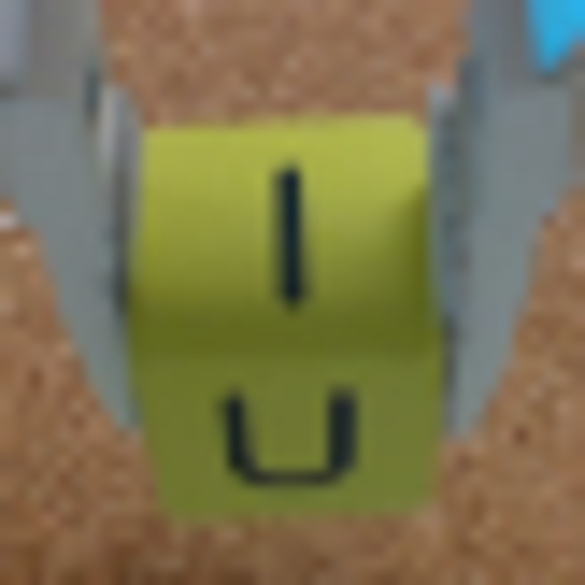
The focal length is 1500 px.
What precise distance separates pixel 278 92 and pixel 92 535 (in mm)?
123

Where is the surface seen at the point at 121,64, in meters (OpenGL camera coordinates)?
(-0.037, 0.049, -0.325)

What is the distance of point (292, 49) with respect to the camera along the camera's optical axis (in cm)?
34.0

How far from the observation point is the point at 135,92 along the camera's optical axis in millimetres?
321

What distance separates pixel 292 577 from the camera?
24.8 cm

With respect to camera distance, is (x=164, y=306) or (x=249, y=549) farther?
(x=249, y=549)

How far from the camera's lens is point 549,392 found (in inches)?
11.24

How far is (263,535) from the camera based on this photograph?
251 millimetres

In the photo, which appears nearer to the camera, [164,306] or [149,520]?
[164,306]

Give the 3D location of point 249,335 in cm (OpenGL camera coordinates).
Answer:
(-0.5, -0.5, -18.3)

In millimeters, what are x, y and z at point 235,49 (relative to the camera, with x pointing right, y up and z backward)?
(-13, 54, -336)

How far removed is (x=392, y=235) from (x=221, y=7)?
0.566ft

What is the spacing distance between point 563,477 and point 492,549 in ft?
0.075

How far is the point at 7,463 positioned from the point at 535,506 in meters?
0.093

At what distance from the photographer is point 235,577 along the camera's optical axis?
0.245 metres

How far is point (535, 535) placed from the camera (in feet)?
0.864

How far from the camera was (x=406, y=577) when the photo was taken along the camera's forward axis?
0.252 m

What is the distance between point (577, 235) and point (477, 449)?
0.067m

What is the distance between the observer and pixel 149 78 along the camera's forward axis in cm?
32.5

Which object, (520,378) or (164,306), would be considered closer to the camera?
(164,306)

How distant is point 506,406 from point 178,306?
114 mm
